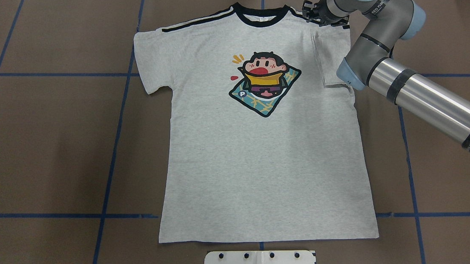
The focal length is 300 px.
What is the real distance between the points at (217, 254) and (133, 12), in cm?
78.3
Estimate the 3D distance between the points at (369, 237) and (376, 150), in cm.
22.4
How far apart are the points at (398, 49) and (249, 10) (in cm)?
49.3
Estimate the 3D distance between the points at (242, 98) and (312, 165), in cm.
27.3
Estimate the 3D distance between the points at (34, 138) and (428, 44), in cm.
118.9
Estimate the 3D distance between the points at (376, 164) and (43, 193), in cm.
87.2
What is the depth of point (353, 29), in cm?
96.4
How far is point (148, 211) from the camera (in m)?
0.759
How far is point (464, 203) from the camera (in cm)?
77.6
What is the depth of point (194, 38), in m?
0.936
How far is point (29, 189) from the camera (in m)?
0.765
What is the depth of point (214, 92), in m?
0.871
